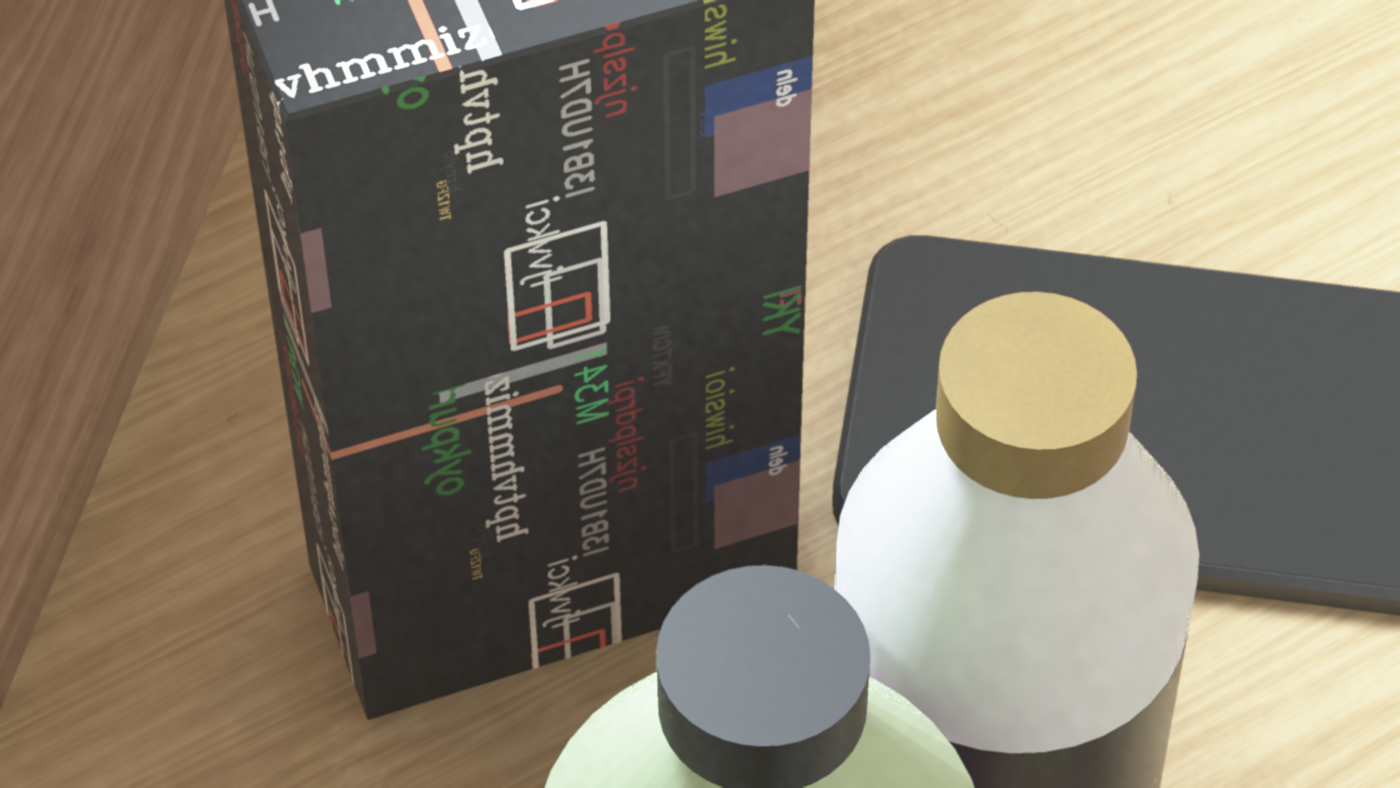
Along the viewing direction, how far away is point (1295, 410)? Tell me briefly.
Its depth is about 76.3 centimeters.

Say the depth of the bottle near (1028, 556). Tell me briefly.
About 59.2 centimeters from the camera.

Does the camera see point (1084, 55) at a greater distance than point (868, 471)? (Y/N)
Y.

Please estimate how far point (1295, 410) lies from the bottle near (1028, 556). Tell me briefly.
Approximately 18.5 centimeters.

